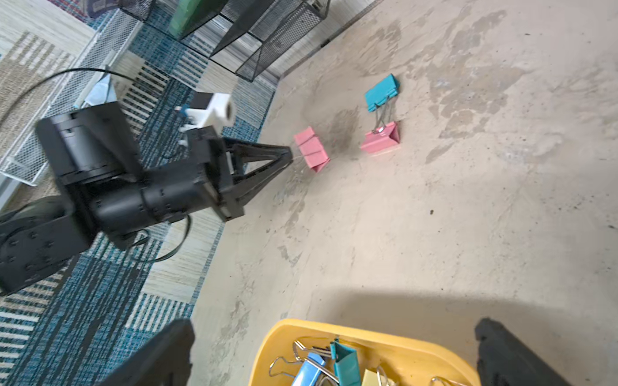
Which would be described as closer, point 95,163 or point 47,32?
point 95,163

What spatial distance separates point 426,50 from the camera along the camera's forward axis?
37.3cm

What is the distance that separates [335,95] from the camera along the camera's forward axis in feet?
1.78

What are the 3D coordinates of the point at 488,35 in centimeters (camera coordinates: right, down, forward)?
(19.5, -16.0, 29.7)

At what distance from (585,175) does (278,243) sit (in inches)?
16.07

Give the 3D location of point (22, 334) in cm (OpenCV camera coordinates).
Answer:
(-53.2, 24.4, 62.5)

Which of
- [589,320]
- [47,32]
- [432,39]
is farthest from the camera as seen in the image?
[47,32]

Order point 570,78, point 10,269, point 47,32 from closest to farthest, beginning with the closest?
1. point 570,78
2. point 10,269
3. point 47,32

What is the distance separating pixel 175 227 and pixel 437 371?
687 mm

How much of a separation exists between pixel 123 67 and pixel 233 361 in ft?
2.13

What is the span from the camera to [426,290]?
25.8 centimetres

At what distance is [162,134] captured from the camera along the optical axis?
759 mm

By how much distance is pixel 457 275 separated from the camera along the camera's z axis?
0.24 meters

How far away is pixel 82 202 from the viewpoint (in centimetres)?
30.8

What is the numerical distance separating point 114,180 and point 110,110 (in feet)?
0.21

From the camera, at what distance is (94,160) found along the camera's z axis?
0.30 meters

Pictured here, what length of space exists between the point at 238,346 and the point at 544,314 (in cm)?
42.6

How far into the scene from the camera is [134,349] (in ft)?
2.35

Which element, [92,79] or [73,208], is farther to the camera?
[92,79]

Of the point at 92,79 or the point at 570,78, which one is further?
the point at 92,79

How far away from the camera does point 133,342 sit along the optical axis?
28.15 inches

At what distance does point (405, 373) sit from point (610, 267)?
0.16m

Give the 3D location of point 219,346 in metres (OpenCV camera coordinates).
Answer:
(-0.148, 0.242, 0.541)
